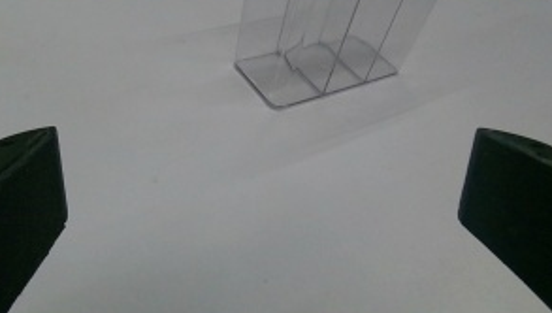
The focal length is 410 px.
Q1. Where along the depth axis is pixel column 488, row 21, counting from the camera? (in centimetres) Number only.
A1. 44.2

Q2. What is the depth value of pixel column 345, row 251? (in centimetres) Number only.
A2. 21.6

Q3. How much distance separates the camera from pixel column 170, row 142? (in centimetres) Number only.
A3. 24.1

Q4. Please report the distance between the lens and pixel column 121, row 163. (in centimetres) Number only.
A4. 22.4

